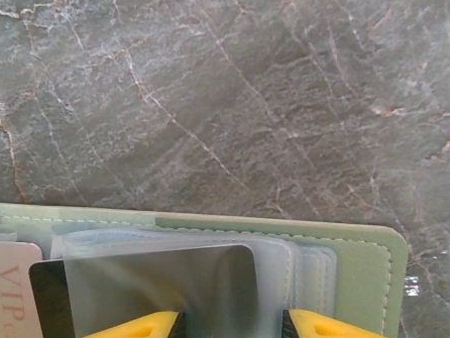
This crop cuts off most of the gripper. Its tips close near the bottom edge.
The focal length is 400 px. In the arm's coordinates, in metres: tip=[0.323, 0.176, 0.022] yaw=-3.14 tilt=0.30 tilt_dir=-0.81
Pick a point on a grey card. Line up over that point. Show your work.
Grey card: pixel (157, 285)
Spot straight below the gripper: (233, 326)
Error right in the image ≈ -0.018 m
Error up in the image ≈ 0.011 m
Image right, in the arm's axes = (cos(yaw), sin(yaw)) = (cos(-3.14), sin(-3.14)) = (-1.000, -0.002)
Image up, in the arm's axes = (-sin(yaw), cos(yaw)) = (0.002, -1.000)
Move = error right × image right + error up × image up = -0.018 × (-1.000, -0.002) + 0.011 × (0.002, -1.000) = (0.018, -0.011) m
Goal = tip + move = (0.323, 0.176) + (0.018, -0.011) = (0.341, 0.165) m
Length of the move = √(0.018² + (-0.011)²) = 0.021 m
Already lined up (within 0.02 m)? 0.021 ≥ 0.02, so no
